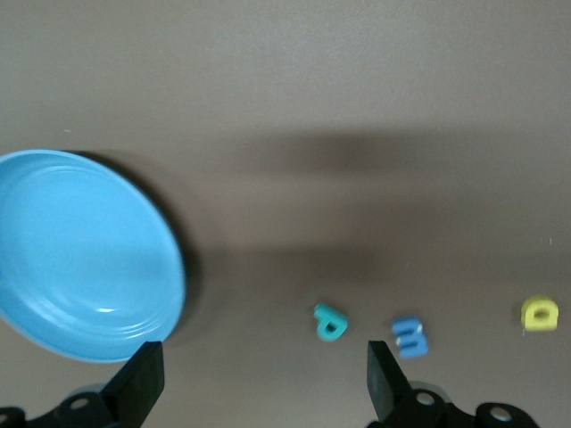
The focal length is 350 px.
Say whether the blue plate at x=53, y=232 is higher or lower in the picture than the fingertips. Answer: higher
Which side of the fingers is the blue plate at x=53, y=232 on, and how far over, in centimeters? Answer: left by 19.7 centimeters
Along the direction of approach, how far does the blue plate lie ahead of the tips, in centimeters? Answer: ~14.3 centimeters
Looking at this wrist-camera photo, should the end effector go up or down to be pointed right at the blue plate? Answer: up
